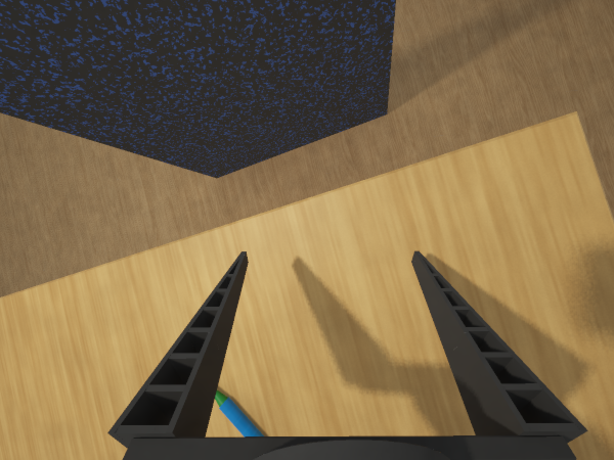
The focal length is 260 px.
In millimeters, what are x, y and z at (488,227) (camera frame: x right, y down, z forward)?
(116, -2, 160)

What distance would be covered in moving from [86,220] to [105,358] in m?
1.398

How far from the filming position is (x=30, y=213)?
1415 millimetres

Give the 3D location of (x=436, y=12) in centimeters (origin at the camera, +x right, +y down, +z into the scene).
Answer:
(44.6, -74.5, 87.5)

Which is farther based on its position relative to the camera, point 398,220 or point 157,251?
point 157,251

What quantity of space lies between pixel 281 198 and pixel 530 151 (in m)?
0.914

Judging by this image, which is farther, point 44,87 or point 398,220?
point 44,87

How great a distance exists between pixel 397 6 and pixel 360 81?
0.496 m

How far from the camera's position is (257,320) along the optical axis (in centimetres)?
20.4

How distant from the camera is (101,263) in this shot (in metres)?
1.288

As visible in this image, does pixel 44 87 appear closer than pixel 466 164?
No

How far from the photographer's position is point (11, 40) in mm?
371

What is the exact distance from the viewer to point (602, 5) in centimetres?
75.1

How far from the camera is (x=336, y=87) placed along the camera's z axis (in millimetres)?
676

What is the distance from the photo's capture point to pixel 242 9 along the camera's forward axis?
0.407 m

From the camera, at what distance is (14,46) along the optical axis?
0.380 m

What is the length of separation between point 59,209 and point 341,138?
1.450 metres
